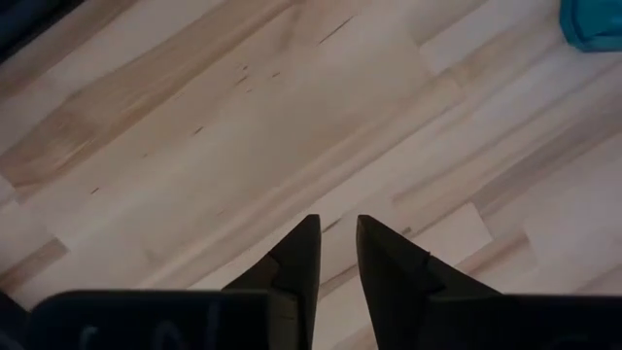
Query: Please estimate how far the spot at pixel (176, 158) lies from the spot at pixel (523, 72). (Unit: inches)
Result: I'd say 9.7 in.
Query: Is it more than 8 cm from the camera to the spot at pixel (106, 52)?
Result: yes
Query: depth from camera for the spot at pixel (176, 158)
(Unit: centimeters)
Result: About 20.5 cm from the camera.
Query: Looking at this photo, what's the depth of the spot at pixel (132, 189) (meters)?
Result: I'd estimate 0.207 m.
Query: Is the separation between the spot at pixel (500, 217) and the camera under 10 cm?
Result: no
